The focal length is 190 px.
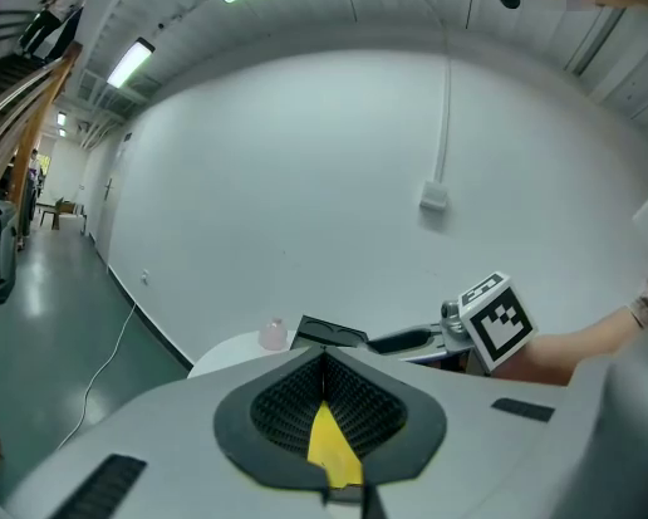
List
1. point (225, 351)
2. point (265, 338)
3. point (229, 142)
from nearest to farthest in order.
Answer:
point (225, 351), point (265, 338), point (229, 142)

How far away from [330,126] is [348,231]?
0.497 m

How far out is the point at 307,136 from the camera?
2.533 ft

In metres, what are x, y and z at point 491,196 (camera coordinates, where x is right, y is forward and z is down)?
(0.633, 0.557, -0.230)

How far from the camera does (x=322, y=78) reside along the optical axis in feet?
2.482

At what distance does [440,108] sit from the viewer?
60.0 cm

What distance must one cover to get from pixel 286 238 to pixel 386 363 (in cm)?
74.2

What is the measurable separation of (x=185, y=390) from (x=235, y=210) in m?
0.956

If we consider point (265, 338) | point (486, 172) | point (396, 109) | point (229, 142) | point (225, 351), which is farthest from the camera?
point (229, 142)

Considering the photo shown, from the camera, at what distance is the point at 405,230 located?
0.656 m

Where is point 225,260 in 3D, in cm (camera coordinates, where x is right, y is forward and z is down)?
(-49.9, 89.2, 0.9)

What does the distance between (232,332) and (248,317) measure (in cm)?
14.2

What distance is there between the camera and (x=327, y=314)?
0.735m

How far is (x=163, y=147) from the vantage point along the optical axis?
3.810ft

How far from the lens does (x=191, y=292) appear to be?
97.2 cm

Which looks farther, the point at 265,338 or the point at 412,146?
the point at 412,146

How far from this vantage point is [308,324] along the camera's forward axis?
1.672ft

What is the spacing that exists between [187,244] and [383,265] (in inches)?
42.96

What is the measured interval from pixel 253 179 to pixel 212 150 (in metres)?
0.442

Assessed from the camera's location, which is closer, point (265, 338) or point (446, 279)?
point (265, 338)

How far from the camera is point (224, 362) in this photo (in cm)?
35.6

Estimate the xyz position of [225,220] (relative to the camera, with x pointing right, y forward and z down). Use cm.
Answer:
(-51.0, 89.8, -20.0)

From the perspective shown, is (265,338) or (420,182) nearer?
(265,338)
